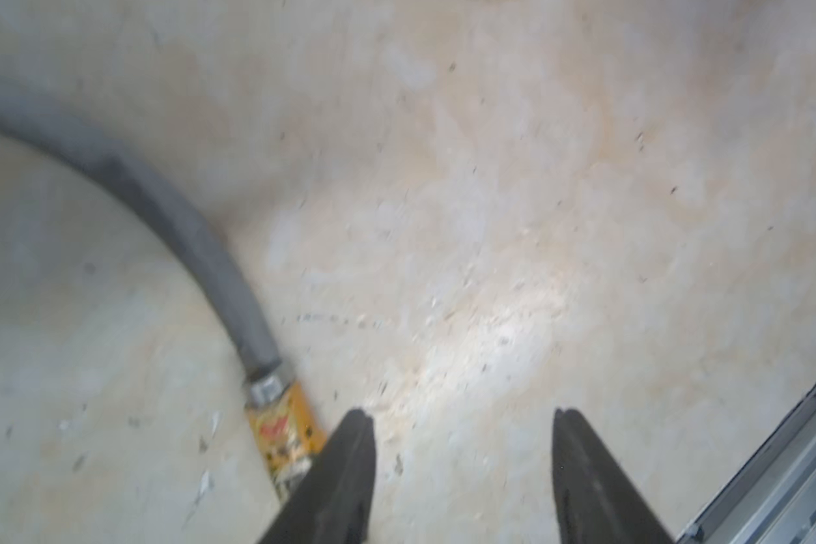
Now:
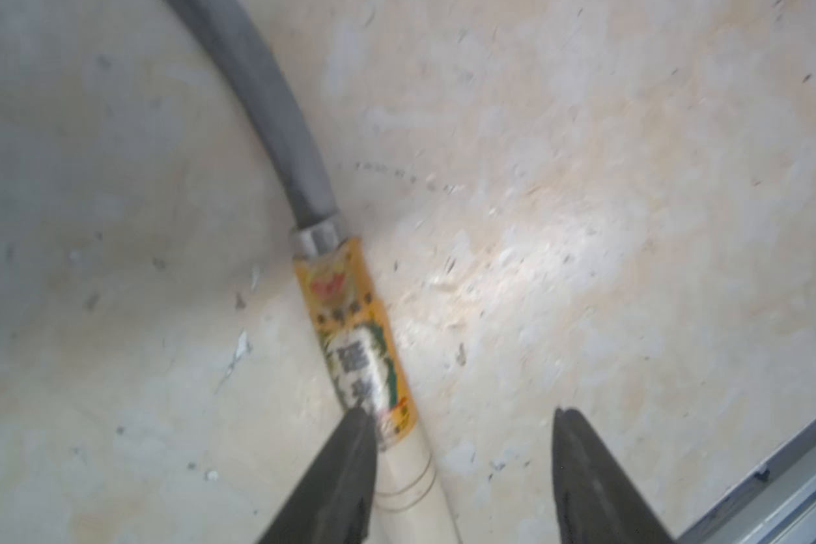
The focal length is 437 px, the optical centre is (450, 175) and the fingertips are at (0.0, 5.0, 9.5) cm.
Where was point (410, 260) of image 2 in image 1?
[347, 388]
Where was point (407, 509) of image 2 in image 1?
out of view
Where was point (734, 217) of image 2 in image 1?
[628, 312]
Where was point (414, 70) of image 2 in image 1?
[341, 235]
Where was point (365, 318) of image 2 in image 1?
[307, 449]
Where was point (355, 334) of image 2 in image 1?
[299, 465]
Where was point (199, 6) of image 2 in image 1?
[165, 217]
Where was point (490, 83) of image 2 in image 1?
[405, 235]
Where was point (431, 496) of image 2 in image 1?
out of view
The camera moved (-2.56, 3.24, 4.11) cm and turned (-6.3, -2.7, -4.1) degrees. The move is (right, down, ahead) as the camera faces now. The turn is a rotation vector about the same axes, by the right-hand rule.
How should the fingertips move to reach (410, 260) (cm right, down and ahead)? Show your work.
Same point in image 1: (347, 388)
Lens distortion: small, but non-square pixels can throw off triangulation
Estimated depth ≈ 15.0 cm
Right of the camera ≈ -1.4 cm
Down from the camera ≈ 2.7 cm
Offset = (right, down, depth) − fingertips = (-1.4, 2.7, 15.0) − (0.0, 5.0, 9.5) = (-1.4, -2.3, 5.5) cm
Between the fingers? no
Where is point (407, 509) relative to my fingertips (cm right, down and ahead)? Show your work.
Same point in image 1: out of view, so can't triangulate
Estimated depth ≈ 14.0 cm
Right of the camera ≈ -1.4 cm
Down from the camera ≈ 10.0 cm
Offset = (right, down, depth) − fingertips = (-1.4, 10.0, 14.0) − (0.0, 5.0, 9.5) = (-1.4, 5.0, 4.5) cm
Between the fingers? no
